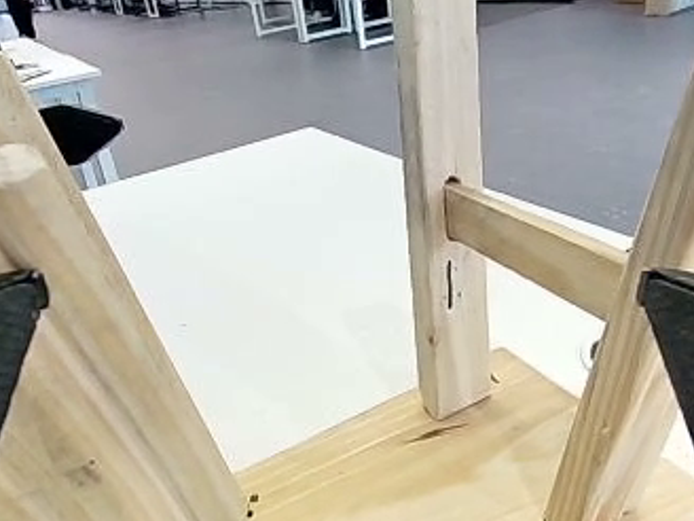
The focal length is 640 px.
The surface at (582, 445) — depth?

The distance between the lens and the surface at (582, 445) is 9.5 inches.

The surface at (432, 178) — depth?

The distance between the lens and the surface at (432, 178) is 10.8 inches.

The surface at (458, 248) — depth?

The distance between the lens and the surface at (458, 248) is 11.5 inches.

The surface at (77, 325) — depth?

The distance between the lens and the surface at (77, 325) is 4.2 inches.

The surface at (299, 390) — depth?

The distance between the lens and the surface at (299, 390) is 15.9 inches.

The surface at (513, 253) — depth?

The distance between the lens and the surface at (513, 253) is 9.8 inches.

